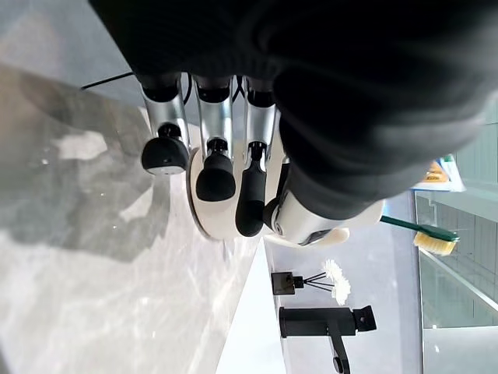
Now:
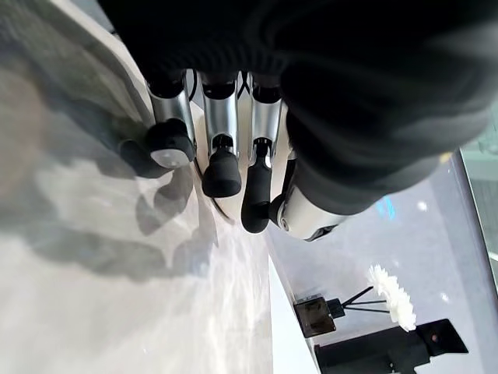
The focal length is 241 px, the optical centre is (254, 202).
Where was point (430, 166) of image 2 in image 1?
on the gripper
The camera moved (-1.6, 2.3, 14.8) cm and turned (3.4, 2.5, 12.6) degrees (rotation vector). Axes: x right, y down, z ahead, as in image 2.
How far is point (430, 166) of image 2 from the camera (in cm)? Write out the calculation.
Match in image 1: it moves with the camera, so can't triangulate
Depth ≈ 5.6 cm
